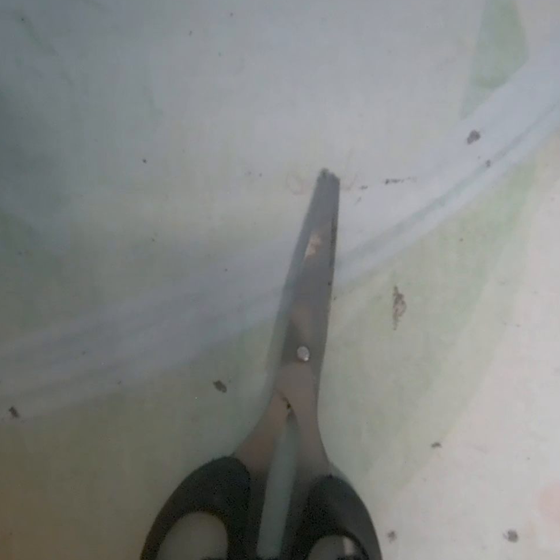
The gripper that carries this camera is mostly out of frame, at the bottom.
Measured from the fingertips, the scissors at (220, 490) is 2.6 cm away.
